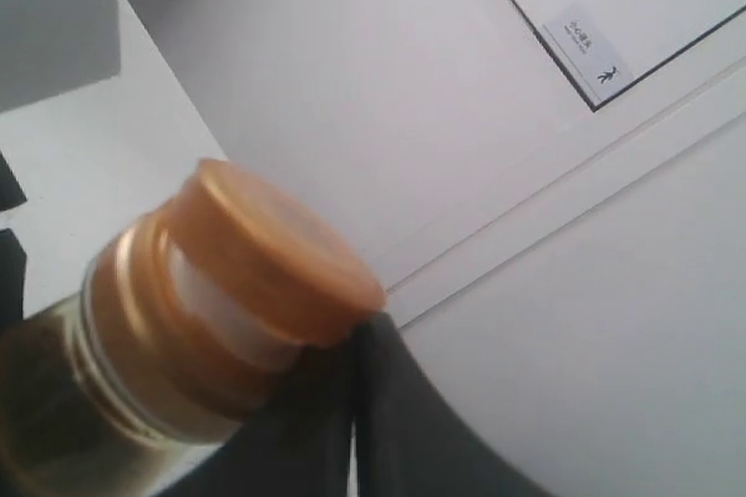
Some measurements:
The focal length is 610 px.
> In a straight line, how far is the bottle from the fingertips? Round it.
4 centimeters from the fingertips.
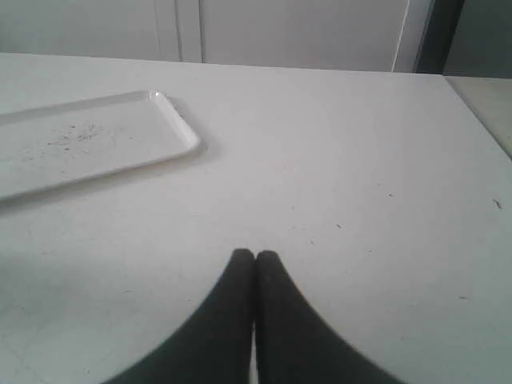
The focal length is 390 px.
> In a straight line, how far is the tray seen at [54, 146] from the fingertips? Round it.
44 centimeters from the fingertips.
